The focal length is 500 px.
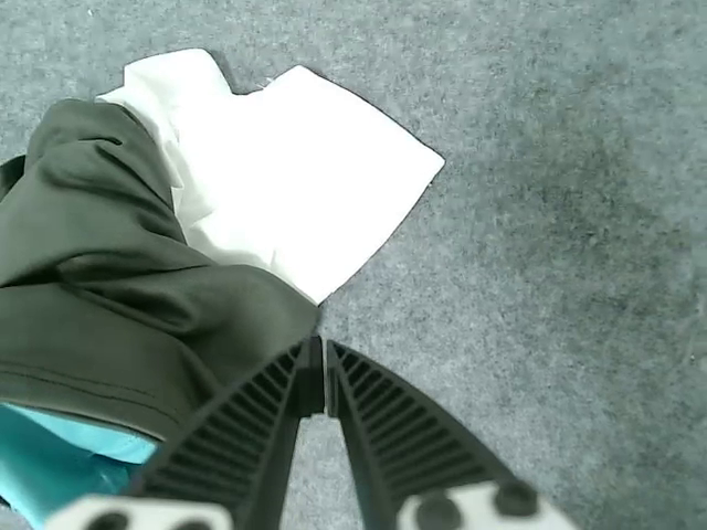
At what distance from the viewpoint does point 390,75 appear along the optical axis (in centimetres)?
26.6

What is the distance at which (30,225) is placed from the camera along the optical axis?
0.223 m

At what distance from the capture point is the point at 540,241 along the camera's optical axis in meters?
0.265

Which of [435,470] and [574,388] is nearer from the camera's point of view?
[435,470]

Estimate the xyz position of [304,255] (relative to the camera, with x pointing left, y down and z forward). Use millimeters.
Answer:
(22, -3, 277)

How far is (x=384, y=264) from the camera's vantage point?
0.273 metres

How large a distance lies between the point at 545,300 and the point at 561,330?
0.018 m

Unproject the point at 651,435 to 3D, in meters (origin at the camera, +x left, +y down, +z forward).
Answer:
(-0.163, 0.093, 0.268)

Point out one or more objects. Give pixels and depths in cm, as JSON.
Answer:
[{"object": "white shirt", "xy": [298, 188], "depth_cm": 27.5}]

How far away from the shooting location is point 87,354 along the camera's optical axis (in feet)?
0.638

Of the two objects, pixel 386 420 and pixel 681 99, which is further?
pixel 681 99

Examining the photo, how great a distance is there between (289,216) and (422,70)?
0.104m

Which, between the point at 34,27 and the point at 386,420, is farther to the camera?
the point at 34,27

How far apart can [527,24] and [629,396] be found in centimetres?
20.0

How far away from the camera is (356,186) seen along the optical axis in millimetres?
272

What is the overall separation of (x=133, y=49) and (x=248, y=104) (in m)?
0.072

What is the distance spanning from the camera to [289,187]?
275 millimetres

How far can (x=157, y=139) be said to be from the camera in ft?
0.910
